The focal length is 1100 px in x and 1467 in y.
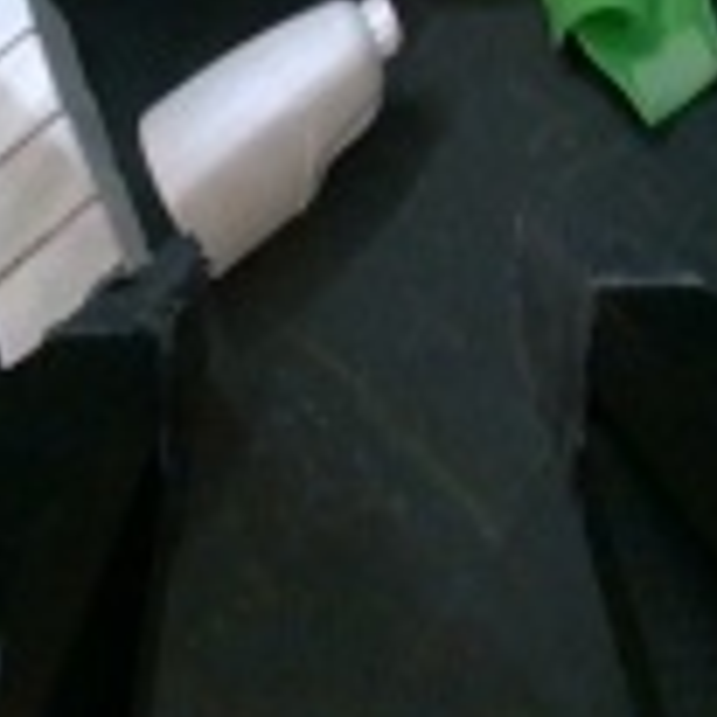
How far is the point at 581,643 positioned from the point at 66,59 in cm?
18.5

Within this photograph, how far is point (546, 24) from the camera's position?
30.4 centimetres

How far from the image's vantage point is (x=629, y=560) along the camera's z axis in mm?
125

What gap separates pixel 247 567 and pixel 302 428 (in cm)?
3.0

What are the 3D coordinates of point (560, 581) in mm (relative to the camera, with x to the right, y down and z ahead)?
(49, 39, 275)

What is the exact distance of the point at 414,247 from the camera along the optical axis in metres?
0.30

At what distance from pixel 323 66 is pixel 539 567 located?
10.6 cm

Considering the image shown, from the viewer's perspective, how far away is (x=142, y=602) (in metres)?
0.12

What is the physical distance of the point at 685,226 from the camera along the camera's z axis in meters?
0.28

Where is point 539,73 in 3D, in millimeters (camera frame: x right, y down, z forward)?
(50, -59, 301)

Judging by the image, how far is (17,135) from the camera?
29.0 centimetres

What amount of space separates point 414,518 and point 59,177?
0.11m

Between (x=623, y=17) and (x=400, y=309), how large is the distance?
84 mm

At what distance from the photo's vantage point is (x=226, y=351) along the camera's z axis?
30.6 centimetres

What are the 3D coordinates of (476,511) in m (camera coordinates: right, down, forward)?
(0.029, 0.028, 0.282)

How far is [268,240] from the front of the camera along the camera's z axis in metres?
0.31

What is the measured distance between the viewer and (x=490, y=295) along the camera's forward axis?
0.29 meters
